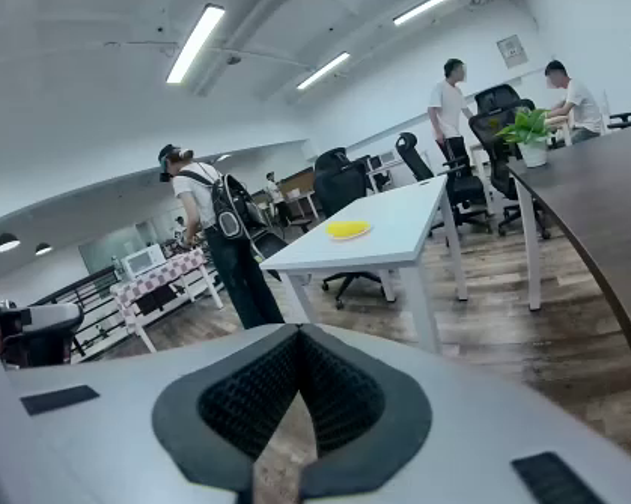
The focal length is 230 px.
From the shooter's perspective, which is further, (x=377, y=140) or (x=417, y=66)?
(x=377, y=140)

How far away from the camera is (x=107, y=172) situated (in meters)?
2.459

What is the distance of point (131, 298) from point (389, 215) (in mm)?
2369

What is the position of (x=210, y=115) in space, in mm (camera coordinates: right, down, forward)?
(-2068, -2638, 3674)

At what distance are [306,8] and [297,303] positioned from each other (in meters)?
3.969

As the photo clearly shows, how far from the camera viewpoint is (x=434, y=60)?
3.113m

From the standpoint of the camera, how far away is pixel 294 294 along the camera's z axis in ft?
3.036

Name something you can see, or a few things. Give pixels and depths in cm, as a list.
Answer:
- white table (396, 229): 66.6 cm

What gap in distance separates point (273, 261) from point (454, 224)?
977mm

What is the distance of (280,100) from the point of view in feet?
16.527

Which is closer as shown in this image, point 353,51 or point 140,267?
point 140,267

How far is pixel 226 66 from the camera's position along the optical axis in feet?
9.422

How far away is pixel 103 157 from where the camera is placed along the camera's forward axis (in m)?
2.376

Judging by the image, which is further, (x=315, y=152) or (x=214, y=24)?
(x=315, y=152)

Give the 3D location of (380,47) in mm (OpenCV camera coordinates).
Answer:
(1385, -4026, 3397)

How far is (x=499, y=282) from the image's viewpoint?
1.272 meters

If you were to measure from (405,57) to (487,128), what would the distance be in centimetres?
355.4

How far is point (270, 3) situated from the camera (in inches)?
74.48
